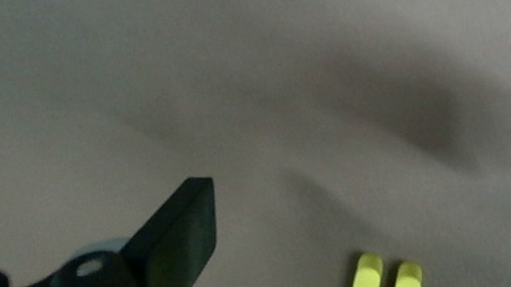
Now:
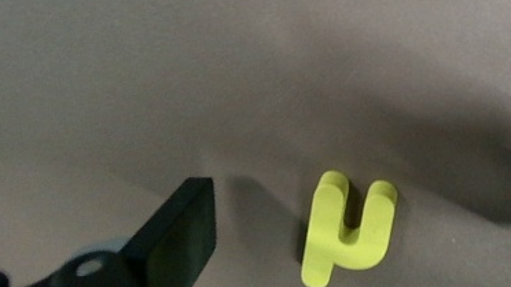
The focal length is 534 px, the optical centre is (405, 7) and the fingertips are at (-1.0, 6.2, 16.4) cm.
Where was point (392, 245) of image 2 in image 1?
out of view
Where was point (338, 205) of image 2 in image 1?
[374, 284]
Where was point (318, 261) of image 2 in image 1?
out of view
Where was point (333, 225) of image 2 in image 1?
out of view
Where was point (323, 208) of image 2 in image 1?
out of view
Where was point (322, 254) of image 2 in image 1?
out of view
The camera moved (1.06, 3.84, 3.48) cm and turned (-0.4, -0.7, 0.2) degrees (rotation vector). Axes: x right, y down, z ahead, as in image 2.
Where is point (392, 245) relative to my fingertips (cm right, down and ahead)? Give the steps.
Match in image 1: out of view, so can't triangulate
Depth by eye ≈ 15.7 cm
Right of the camera = (x − centre x) × depth ÷ focal length = (392 − 405) × 15.7 ÷ 534 = -0.4 cm
Down from the camera = (y − centre y) × depth ÷ focal length = (245 − 7) × 15.7 ÷ 534 = 7.0 cm
Offset = (right, down, depth) − fingertips = (-0.4, 7.0, 15.7) − (-1.0, 6.2, 16.4) = (0.6, 0.8, -0.7) cm
Between the fingers? yes
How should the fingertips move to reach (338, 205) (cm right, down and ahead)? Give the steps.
Match in image 1: (374, 284)
Lens distortion: small
Corrected for the turn = (374, 284) rotated by (0.4, 0.7, -0.2) degrees = (382, 279)
Parallax in y = 279 − 205 = 74 px
Pixels from centre = 279 − 7 = 272 px
Depth = (focal length × move down − pixels from centre × move ahead) ÷ parallax = (534 × 3.84 − 272 × 3.48) ÷ 74 = (2050.56 − 946.56) ÷ 74 = 1104 ÷ 74 = 14.9 cm
Right of the camera = (x − centre x) × depth ÷ focal length = (338 − 405) × 14.9 ÷ 534 = -1.9 cm
Down from the camera = (y − centre y) × depth ÷ focal length = (205 − 7) × 14.9 ÷ 534 = 5.5 cm
Offset = (right, down, depth) − fingertips = (-1.9, 5.5, 14.9) − (-1.0, 6.2, 16.4) = (-0.9, -0.7, -1.5) cm
Between the fingers? yes
